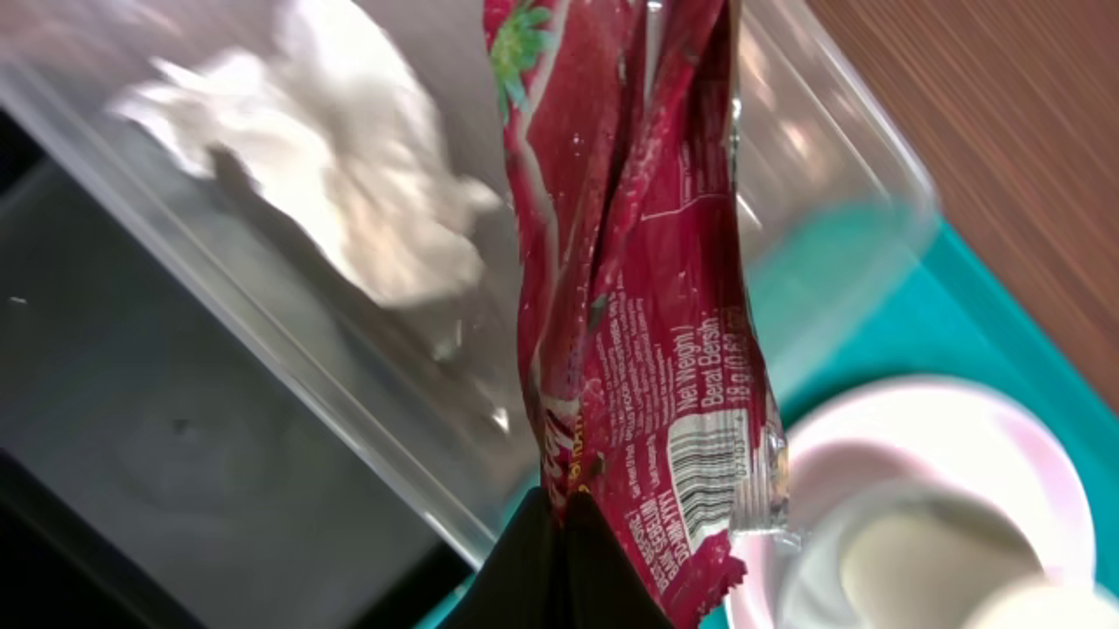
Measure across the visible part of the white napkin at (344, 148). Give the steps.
Real span ~ 14.9 cm
Edges: (225, 51), (480, 260)
Span in pixels = sqrt((480 - 225)**2 + (260 - 51)**2) = 330 px
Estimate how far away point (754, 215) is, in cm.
27.1
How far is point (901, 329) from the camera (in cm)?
28.5
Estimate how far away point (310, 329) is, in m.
0.262
